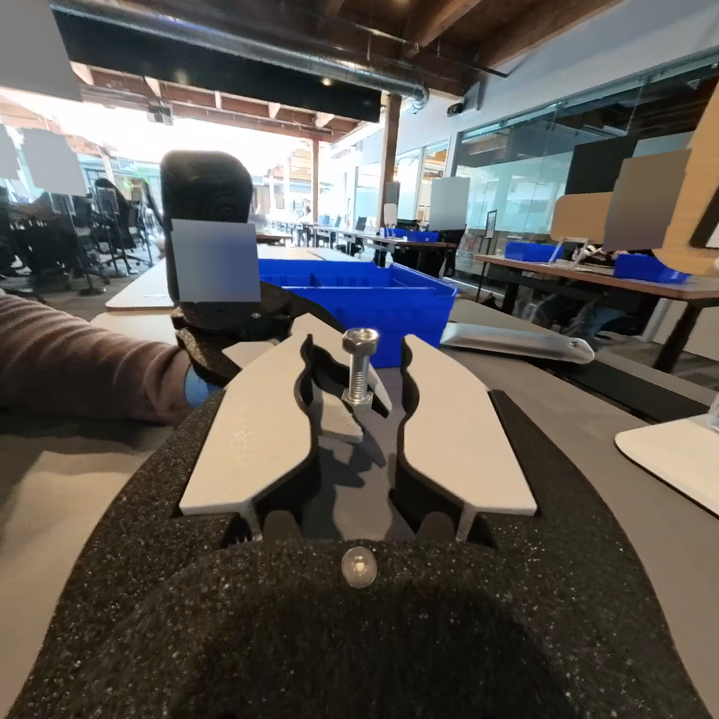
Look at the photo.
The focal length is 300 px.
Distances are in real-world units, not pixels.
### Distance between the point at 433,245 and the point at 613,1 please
About 9.6 feet.

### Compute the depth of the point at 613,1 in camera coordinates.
About 9.9 feet.

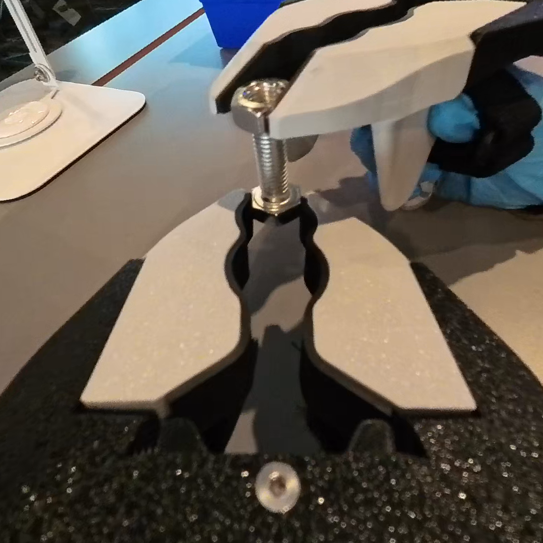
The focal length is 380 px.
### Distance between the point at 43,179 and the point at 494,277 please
About 1.1 feet.

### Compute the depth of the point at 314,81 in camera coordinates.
About 0.3 feet.

